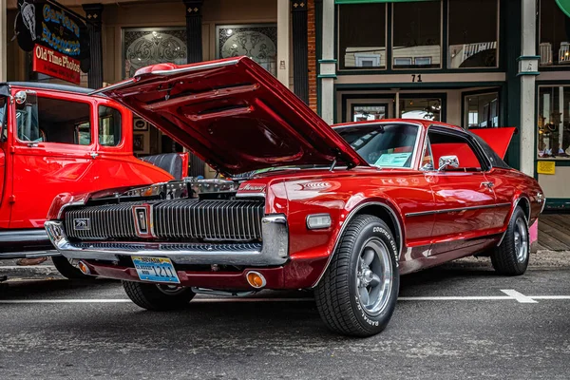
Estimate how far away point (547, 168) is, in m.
11.98
